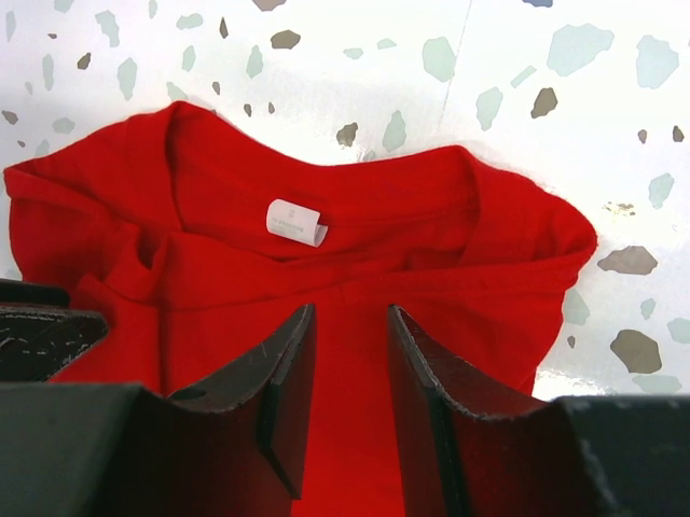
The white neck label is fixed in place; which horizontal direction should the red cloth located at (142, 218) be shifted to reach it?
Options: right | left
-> right
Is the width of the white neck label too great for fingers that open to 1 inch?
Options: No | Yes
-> No
